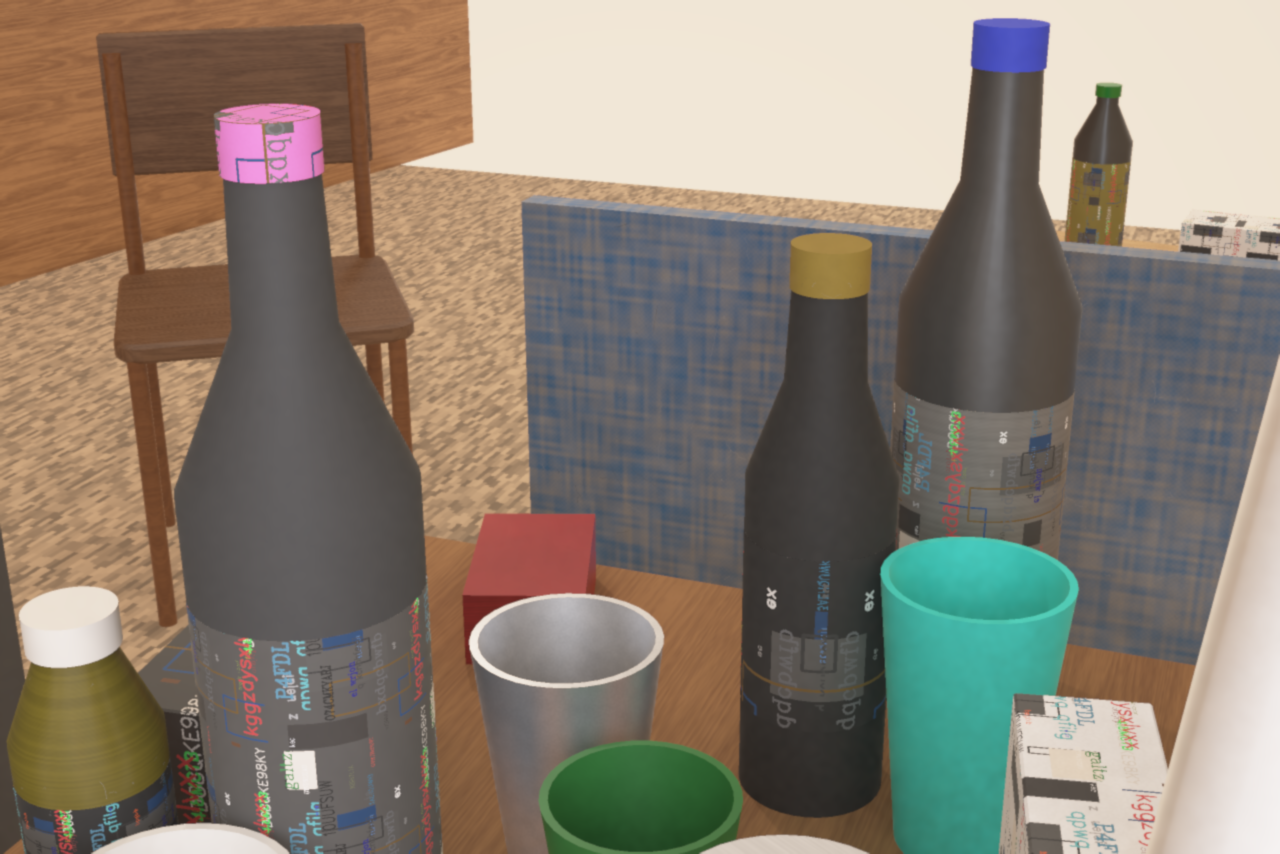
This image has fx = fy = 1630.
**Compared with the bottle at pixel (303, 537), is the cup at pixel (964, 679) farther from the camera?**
Yes

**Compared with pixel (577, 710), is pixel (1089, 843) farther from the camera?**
No

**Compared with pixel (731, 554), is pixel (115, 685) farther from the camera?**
No

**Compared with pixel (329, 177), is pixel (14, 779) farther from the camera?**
No

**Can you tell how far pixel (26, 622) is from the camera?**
0.508 metres

